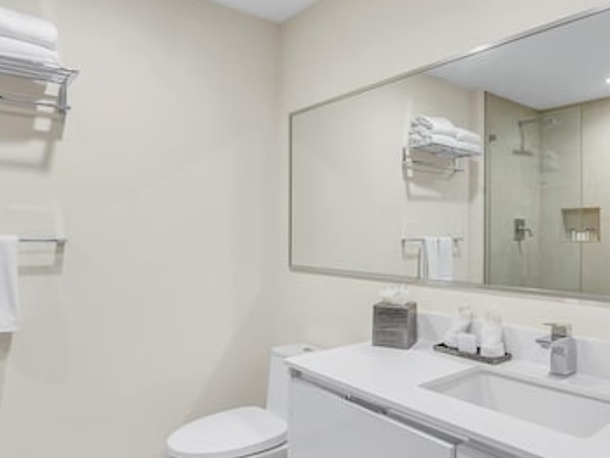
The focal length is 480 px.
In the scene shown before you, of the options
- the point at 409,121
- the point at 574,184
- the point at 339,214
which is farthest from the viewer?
the point at 339,214

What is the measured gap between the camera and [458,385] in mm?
1402

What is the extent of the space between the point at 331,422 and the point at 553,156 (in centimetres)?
104

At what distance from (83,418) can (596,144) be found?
2.18 metres

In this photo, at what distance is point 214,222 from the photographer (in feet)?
7.98

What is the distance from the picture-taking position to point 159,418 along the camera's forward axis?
2.25 m

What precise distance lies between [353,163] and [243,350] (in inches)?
44.5

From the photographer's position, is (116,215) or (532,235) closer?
(532,235)

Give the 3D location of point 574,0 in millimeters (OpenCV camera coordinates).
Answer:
(801, -677, 1422)

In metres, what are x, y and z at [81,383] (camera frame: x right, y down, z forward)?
(-0.94, 0.65, 2.06)

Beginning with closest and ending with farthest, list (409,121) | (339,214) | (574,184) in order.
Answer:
(574,184), (409,121), (339,214)

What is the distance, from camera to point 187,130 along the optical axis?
7.73ft

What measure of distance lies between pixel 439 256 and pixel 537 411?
0.66m

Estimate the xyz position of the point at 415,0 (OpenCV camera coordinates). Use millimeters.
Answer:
(436, -896, 1906)

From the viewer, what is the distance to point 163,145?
89.9 inches

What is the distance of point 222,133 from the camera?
2469 millimetres

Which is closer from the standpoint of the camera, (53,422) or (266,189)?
(53,422)

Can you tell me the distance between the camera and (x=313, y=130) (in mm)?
2430

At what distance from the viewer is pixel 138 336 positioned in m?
2.21

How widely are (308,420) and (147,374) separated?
1050 mm

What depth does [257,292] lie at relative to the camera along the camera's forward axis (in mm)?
2595

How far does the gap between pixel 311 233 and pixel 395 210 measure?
56cm
